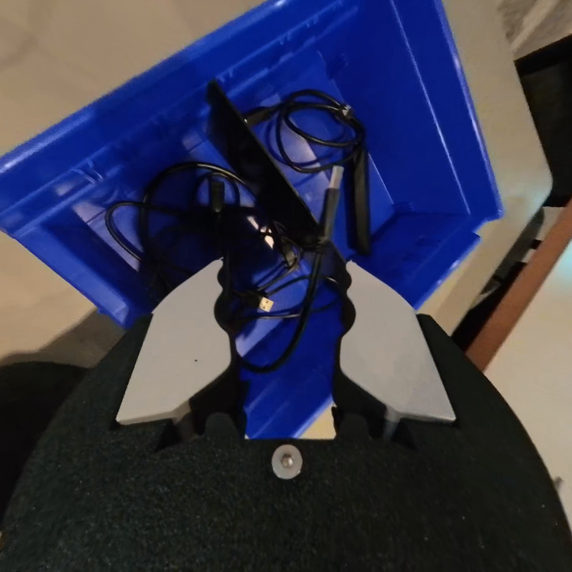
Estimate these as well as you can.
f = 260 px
In camera coordinates, pixel column 130, row 6 has a depth of 18.6 cm.
In camera coordinates, pixel column 36, row 13 has a depth of 16.9 cm.
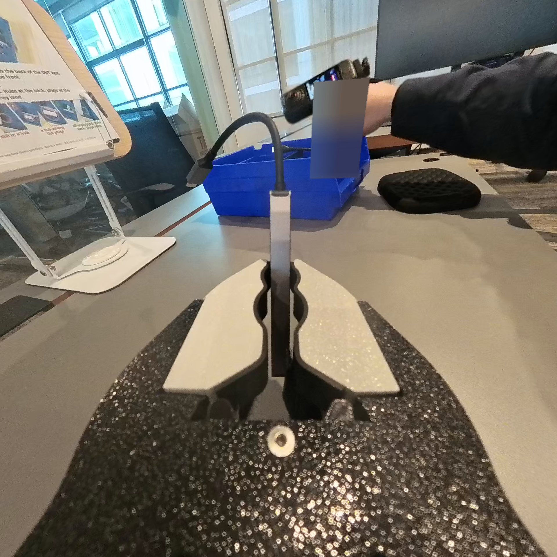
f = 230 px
In camera coordinates, pixel column 526, row 68 has a depth of 27.1 cm.
In camera coordinates, pixel column 47, row 64 has a depth of 34.9 cm.
